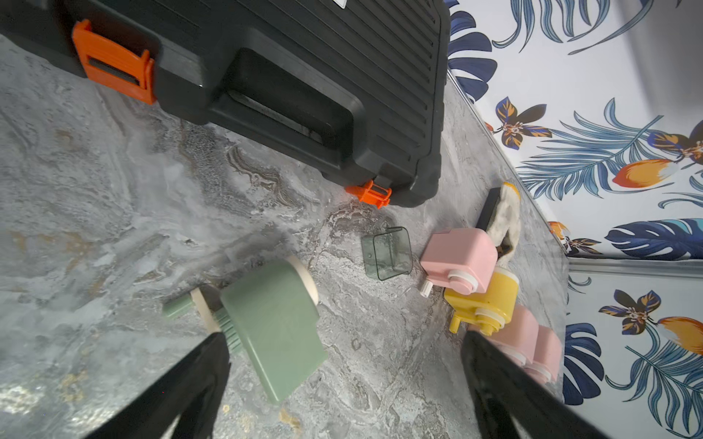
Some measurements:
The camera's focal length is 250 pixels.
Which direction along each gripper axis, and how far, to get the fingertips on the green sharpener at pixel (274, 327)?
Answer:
53 mm left, 67 mm down, 62 mm forward
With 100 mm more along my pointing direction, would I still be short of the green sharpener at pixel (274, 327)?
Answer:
no
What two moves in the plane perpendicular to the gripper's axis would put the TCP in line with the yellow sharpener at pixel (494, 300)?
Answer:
195 mm right, 159 mm down
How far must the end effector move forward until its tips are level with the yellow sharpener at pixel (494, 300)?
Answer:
173 mm
